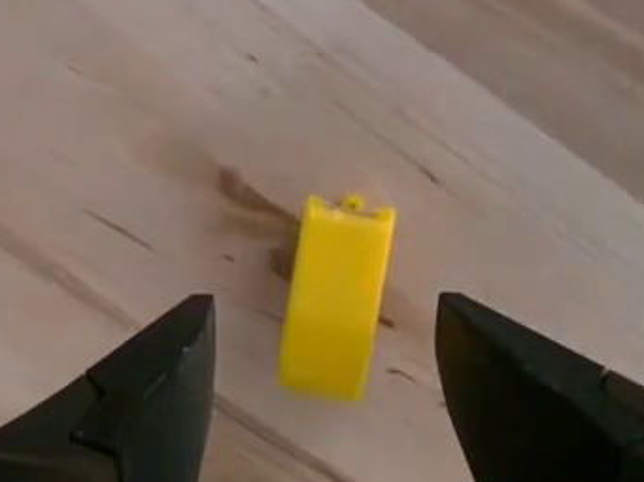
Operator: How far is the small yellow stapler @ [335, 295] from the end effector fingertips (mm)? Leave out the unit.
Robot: 10
